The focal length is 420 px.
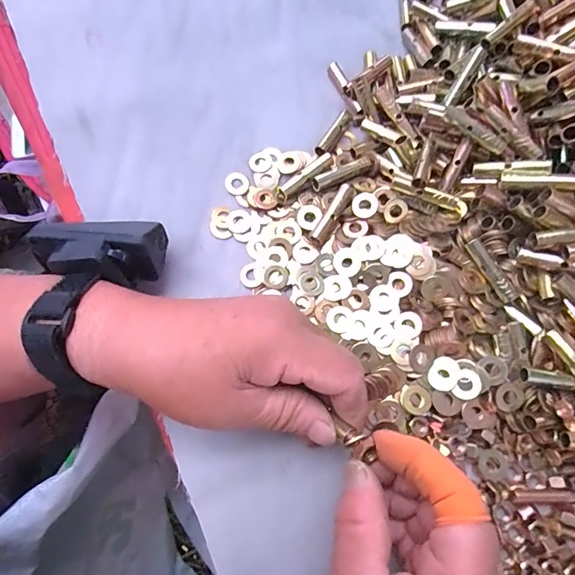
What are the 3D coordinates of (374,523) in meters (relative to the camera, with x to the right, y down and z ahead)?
(0.037, 0.100, 0.178)

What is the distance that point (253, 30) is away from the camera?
316 mm

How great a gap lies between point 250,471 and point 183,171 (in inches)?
7.65

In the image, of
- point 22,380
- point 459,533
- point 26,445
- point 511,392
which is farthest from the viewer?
point 26,445

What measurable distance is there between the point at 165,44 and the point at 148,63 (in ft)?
0.07

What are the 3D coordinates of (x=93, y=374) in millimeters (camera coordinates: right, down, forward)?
(-93, 42, 200)

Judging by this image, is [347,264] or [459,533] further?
[347,264]

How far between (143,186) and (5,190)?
0.753ft

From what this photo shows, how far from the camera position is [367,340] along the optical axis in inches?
10.15

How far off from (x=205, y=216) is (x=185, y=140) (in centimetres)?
5.5

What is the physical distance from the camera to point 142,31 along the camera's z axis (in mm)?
291

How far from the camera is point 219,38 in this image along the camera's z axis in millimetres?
306

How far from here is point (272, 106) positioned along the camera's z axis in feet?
1.00

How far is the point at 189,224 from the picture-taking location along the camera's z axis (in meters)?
0.28

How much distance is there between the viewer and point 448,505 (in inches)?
6.67

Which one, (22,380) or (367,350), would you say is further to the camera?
(367,350)

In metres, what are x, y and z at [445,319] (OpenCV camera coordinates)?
(0.098, 0.020, 0.262)

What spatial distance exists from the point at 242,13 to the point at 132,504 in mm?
542

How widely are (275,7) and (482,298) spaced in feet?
0.88

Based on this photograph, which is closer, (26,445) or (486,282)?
(486,282)

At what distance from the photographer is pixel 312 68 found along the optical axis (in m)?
0.32

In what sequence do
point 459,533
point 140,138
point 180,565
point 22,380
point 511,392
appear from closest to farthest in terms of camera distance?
point 459,533 → point 22,380 → point 511,392 → point 140,138 → point 180,565

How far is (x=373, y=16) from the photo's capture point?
34.6 centimetres
